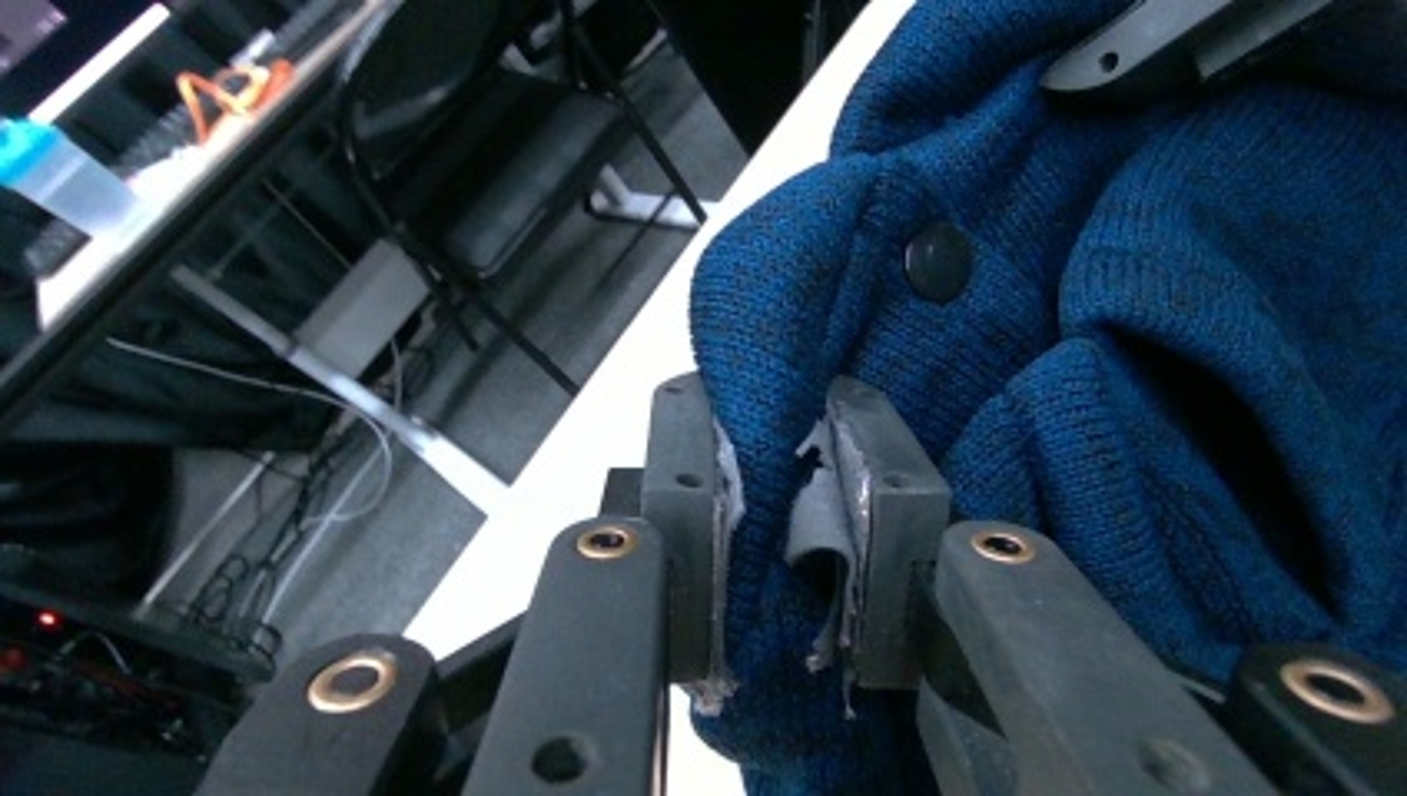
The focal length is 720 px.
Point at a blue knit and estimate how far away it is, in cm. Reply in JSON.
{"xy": [1129, 333], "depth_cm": 10.6}
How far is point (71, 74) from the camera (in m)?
1.139
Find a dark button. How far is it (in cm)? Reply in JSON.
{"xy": [940, 260], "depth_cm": 10.7}
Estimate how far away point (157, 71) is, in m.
1.464
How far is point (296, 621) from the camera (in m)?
1.659
